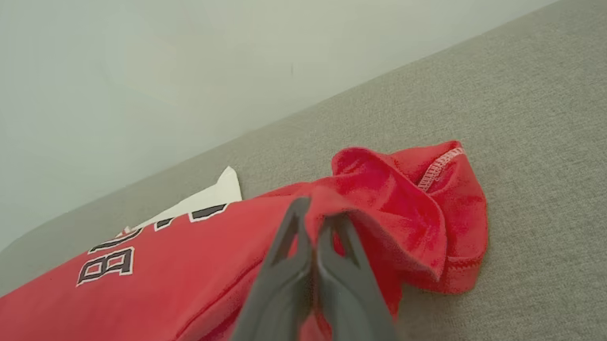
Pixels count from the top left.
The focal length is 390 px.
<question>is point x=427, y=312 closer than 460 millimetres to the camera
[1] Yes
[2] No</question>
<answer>1</answer>
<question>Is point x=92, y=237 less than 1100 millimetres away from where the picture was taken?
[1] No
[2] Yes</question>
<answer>2</answer>
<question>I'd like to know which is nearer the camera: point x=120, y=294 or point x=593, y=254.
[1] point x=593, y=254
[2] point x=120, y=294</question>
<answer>1</answer>
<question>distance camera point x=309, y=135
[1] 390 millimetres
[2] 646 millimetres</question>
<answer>1</answer>
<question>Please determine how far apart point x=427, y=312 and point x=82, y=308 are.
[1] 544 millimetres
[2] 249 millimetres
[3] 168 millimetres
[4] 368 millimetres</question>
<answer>2</answer>
